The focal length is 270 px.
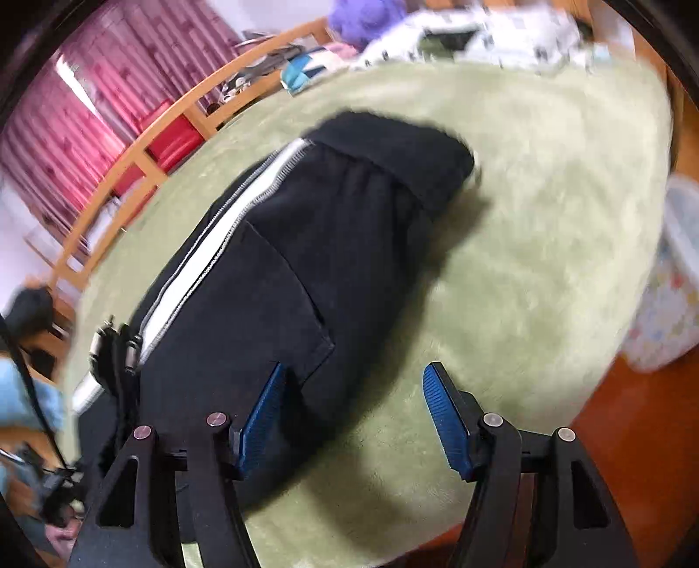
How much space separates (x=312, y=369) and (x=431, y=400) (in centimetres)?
5.3

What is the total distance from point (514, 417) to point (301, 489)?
4.29 inches

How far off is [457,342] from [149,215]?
37.54 inches

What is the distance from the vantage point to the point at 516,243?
13.0 centimetres

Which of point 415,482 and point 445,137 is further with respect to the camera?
point 445,137

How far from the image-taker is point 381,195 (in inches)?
5.28

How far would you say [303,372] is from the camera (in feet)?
0.386

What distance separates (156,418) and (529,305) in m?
0.264

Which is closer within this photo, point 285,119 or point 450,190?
point 450,190

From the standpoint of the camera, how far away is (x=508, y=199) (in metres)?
0.145

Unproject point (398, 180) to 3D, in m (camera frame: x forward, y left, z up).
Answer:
(0.133, -0.023, 0.063)

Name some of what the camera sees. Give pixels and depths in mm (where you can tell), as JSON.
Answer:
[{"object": "gathered waistband", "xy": [393, 149]}, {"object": "white patterned bin", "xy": [673, 280]}, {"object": "pants", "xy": [306, 271], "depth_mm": 140}]

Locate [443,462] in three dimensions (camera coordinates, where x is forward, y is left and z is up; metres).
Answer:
(0.096, -0.038, -0.071)

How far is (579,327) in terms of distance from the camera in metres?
0.095

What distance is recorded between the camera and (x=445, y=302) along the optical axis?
0.133 metres

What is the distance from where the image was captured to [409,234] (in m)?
0.135

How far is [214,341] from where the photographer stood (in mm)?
158

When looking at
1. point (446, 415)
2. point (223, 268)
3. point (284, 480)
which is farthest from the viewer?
point (223, 268)
